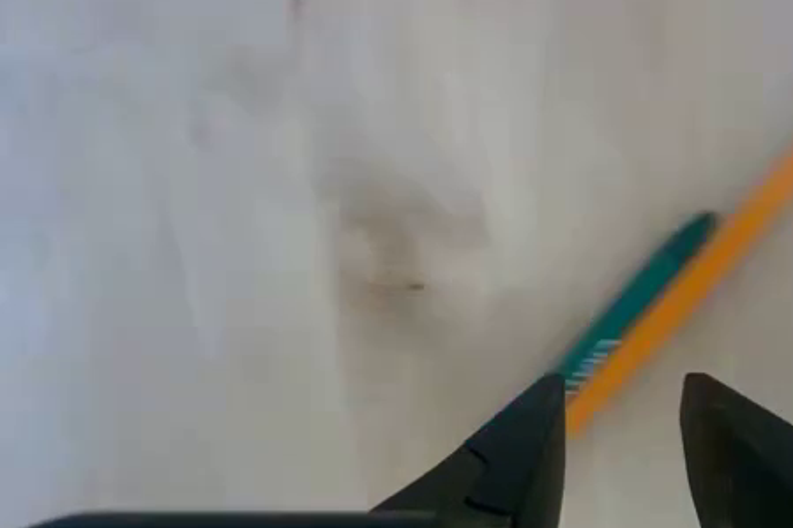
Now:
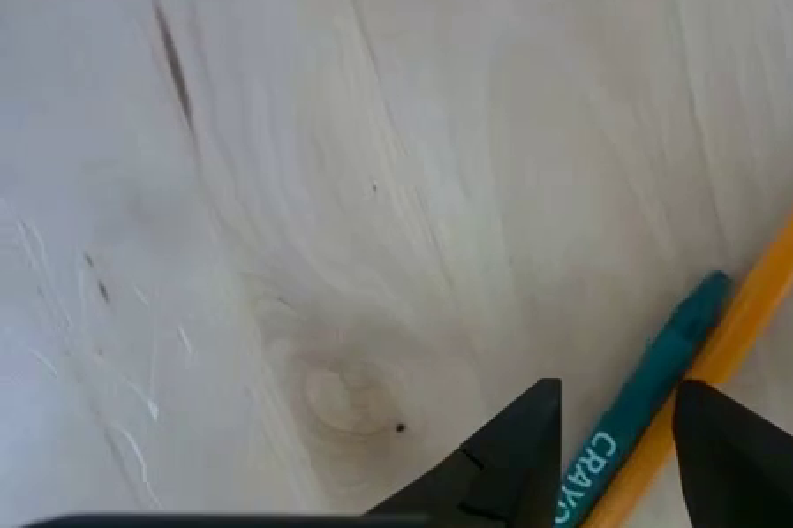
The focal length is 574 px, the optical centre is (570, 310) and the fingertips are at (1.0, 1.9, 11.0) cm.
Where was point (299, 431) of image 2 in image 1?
[333, 283]
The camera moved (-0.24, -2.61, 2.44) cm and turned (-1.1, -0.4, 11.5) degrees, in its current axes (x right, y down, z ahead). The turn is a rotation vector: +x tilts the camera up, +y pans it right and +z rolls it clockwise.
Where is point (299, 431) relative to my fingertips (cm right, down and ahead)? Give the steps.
Same point in image 1: (333, 283)
Lens distortion: small
Without the rotation = (333, 283) rotated by (1.1, 0.4, -11.5) degrees = (336, 319)
Shift in y = 319 - 431 = -112 px
Pixels from centre = 319 - 310 = 9 px
Depth = (focal length × move down - pixels from centre × move ahead) / shift = (574 × (-2.61) - 9 × 2.44) / (-112) = (-1498.14 - 21.96) / (-112) = -1520.1 / (-112) = 13.6 cm
Right of the camera = (x - centre x) × depth / focal length = (299 - 570) × 13.6 / 574 = -6.4 cm
Down from the camera = (y - centre y) × depth / focal length = (431 - 310) × 13.6 / 574 = 2.9 cm
From the fingertips = (right, down, depth) - fingertips = (-6.4, 2.9, 13.6) - (1.0, 1.9, 11.0) = (-7.4, 1.0, 2.6) cm
Is that point where the fingertips would close? no
